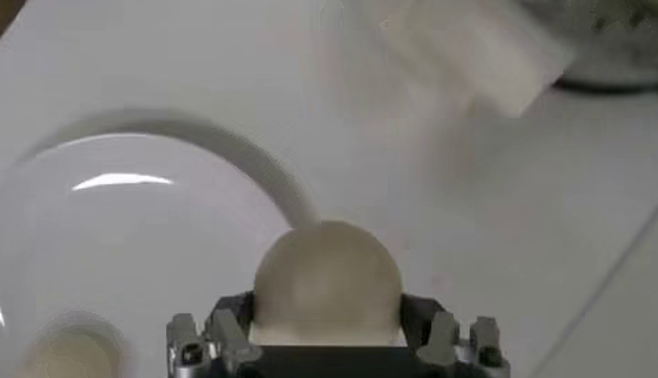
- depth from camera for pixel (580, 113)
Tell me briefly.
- 46.4 cm or so.
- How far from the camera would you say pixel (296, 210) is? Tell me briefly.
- 42.9 cm or so.
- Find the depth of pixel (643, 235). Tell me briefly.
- Somewhere near 48.6 cm.
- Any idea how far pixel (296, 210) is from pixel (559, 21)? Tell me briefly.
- Just about 25.7 cm.
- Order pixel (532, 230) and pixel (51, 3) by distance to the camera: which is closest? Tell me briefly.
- Pixel (51, 3), it seems.
